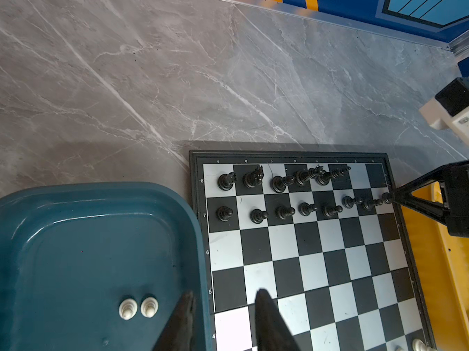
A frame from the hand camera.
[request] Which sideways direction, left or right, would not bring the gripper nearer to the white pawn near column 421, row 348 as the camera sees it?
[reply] Left
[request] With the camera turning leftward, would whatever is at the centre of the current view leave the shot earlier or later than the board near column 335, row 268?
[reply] Later
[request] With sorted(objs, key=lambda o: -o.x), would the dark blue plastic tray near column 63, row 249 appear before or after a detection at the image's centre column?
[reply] After
